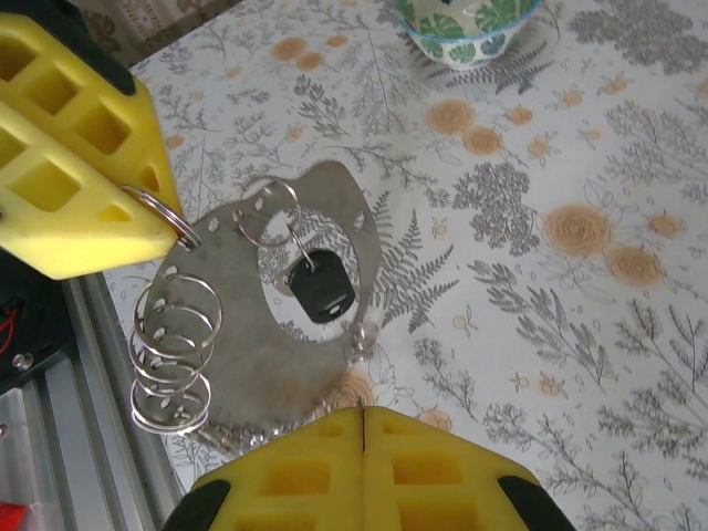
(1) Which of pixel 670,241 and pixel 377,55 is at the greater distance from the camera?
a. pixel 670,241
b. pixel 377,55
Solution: b
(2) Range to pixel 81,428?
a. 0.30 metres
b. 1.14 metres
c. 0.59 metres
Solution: a
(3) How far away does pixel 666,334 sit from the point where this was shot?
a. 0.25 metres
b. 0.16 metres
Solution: a
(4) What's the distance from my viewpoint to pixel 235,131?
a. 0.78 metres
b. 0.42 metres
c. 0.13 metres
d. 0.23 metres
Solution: b
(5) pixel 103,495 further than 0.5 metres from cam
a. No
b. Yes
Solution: a
